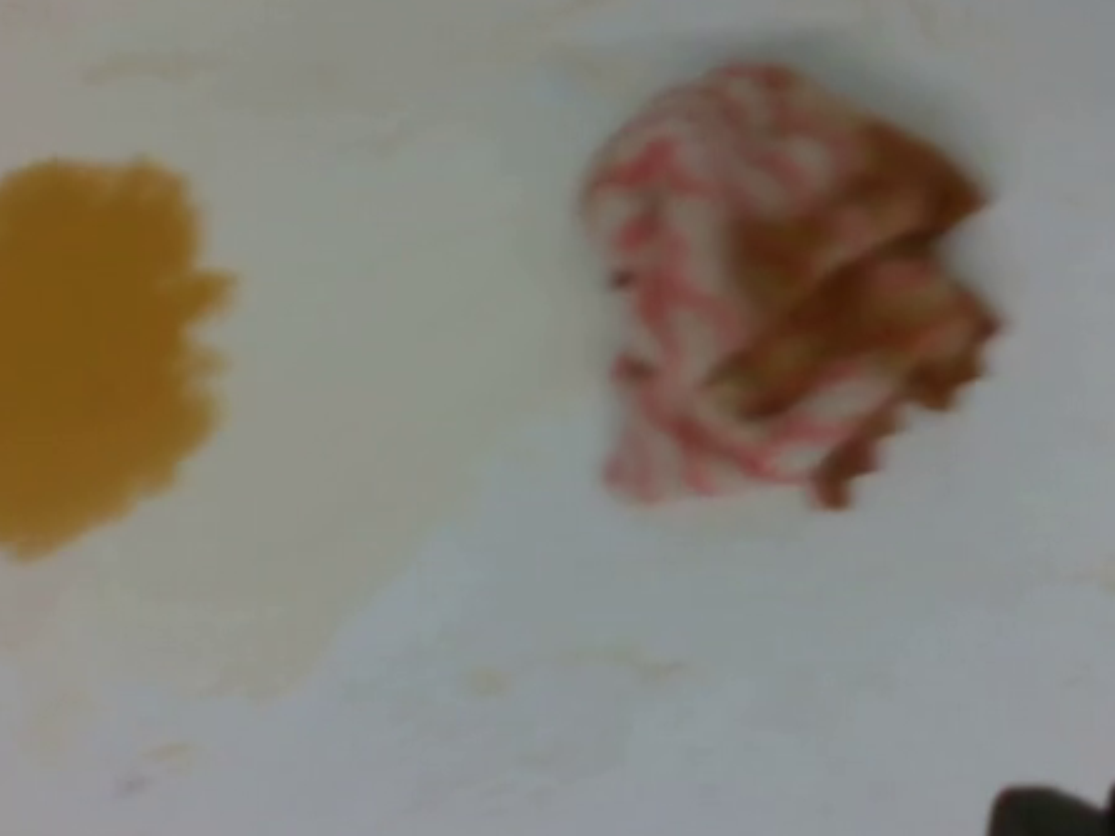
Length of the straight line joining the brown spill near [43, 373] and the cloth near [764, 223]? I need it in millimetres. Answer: Roughly 229 millimetres in a straight line.
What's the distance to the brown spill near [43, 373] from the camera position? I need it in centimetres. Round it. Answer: Close to 47 centimetres.
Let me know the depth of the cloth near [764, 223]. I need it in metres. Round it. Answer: About 0.37 metres from the camera.
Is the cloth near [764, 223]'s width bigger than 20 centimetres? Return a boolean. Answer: false
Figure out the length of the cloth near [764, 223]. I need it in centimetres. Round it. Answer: 11 centimetres.
